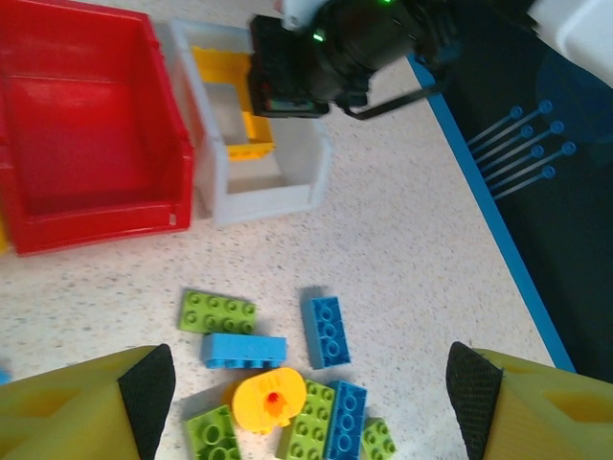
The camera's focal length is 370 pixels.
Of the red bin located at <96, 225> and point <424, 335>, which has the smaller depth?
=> the red bin located at <96, 225>
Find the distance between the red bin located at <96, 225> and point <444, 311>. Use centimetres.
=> 39.8 centimetres
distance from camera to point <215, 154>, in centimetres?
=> 29.5 centimetres
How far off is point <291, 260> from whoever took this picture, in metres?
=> 0.384 metres
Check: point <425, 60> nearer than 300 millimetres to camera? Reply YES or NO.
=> YES
